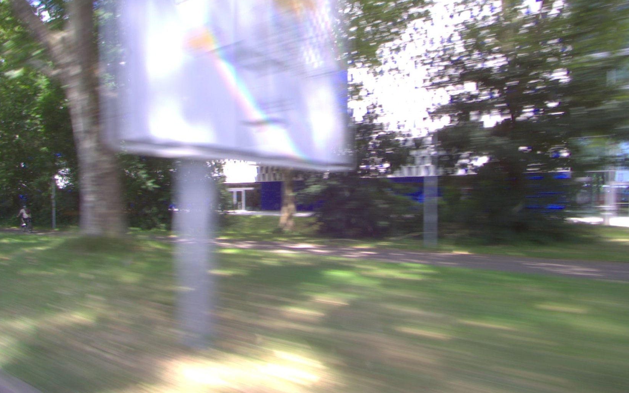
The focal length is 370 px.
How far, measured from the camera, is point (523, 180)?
51.7ft

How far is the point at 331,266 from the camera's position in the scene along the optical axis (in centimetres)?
759

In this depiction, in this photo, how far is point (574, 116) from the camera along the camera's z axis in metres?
13.4

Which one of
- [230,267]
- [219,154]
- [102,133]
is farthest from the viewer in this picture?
[102,133]

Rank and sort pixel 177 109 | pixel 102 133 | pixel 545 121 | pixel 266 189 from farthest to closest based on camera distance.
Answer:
pixel 266 189, pixel 545 121, pixel 102 133, pixel 177 109

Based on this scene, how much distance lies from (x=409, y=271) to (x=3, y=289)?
6.80m

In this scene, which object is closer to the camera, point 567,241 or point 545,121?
point 545,121

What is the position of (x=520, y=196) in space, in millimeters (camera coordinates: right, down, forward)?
(7753, 8, 14071)

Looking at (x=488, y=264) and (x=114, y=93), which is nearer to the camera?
(x=114, y=93)

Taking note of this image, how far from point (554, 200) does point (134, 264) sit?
1326 centimetres

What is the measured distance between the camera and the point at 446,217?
57.3 ft

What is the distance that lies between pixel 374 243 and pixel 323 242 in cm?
215

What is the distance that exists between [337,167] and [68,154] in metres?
27.7

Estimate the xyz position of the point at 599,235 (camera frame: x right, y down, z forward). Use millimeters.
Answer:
(10817, 1433, 14132)

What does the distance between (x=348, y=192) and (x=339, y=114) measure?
12.0m

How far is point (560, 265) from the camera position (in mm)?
9500

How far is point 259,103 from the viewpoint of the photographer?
4.16 metres

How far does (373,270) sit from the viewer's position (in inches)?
290

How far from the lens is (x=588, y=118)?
520 inches

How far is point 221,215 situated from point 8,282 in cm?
2351

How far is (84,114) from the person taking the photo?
897 centimetres

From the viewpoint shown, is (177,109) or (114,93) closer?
(114,93)

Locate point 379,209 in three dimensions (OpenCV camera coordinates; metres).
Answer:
(3.05, 0.62, 17.49)
